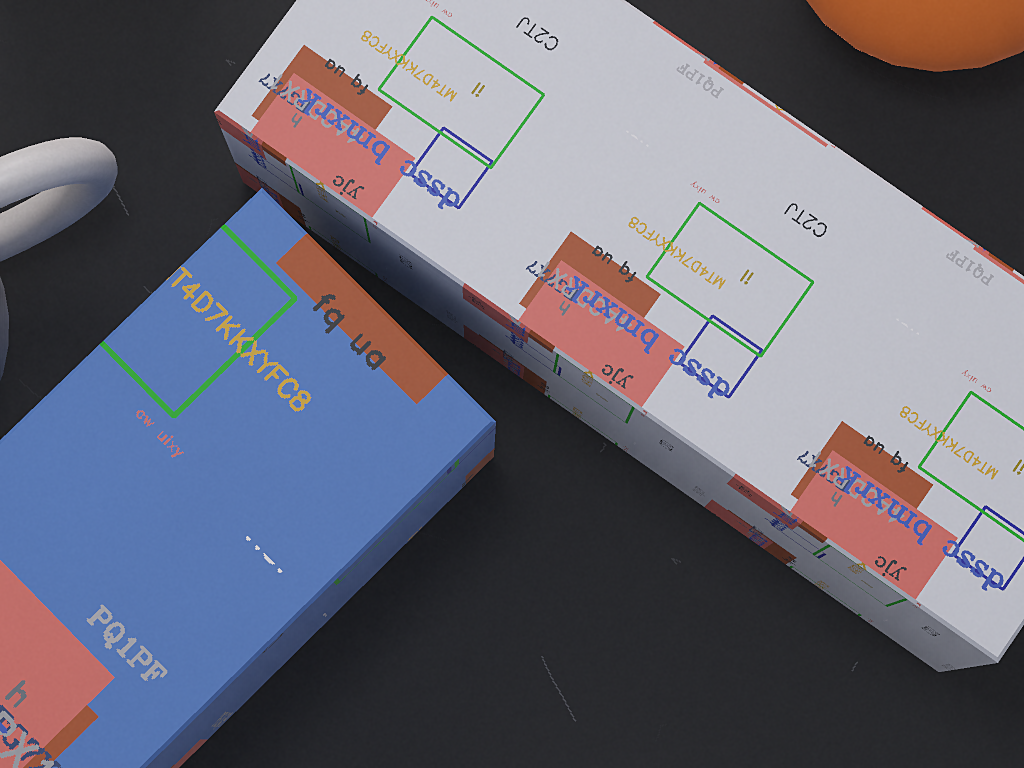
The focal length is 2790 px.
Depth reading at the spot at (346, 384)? 57.5 centimetres.
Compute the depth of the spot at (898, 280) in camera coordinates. 57.7 centimetres.
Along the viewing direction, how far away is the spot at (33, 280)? 65.0 centimetres.
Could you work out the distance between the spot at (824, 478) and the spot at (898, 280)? 4.4 centimetres.
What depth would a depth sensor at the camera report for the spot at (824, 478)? 57.1 centimetres.
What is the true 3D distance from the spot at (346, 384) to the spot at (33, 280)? 11.0 centimetres.
